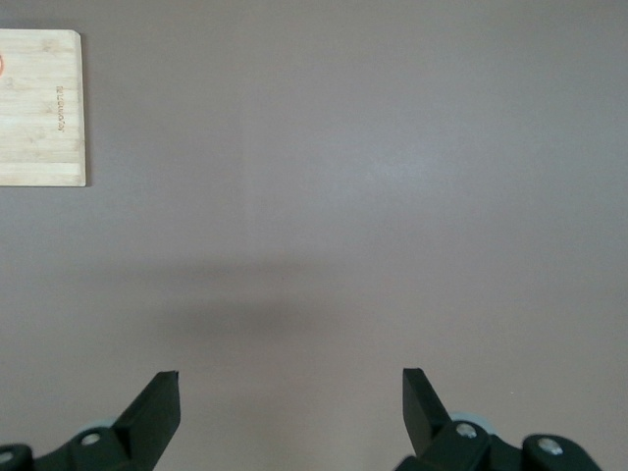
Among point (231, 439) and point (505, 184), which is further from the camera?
point (231, 439)

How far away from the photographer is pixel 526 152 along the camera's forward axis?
59.6 centimetres

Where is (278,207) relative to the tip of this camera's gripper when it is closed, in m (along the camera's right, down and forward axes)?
(-0.051, -0.107, 0.448)

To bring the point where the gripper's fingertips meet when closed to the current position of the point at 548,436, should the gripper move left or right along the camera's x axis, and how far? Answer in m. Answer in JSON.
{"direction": "right", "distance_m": 0.073}

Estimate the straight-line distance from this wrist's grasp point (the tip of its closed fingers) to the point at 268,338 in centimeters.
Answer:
48.3

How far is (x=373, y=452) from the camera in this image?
642 millimetres

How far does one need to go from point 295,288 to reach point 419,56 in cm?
41.6

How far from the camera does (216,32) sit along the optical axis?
591mm

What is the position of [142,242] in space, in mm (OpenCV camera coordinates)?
(-285, 9, 621)

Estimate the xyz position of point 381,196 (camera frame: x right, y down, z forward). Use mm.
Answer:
(103, -64, 607)

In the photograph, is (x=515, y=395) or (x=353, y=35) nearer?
(x=353, y=35)

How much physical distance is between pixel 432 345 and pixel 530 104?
415 mm

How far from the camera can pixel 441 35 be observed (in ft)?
1.916

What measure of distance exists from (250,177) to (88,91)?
293mm

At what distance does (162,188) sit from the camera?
0.613m

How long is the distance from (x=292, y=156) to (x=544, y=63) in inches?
16.40

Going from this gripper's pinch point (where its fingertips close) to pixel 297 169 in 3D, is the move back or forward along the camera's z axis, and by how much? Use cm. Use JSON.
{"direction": "forward", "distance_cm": 44.2}

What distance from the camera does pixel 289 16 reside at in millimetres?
587

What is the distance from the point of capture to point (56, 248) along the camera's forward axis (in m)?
0.625

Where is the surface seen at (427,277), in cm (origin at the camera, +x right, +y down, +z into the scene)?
(18.0, 6.5, 61.6)

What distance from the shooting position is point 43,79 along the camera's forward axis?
0.589 metres

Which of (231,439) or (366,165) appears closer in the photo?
(366,165)

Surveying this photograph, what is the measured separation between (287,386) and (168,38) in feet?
1.950

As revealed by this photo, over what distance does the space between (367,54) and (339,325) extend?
0.433m

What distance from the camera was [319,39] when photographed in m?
0.589
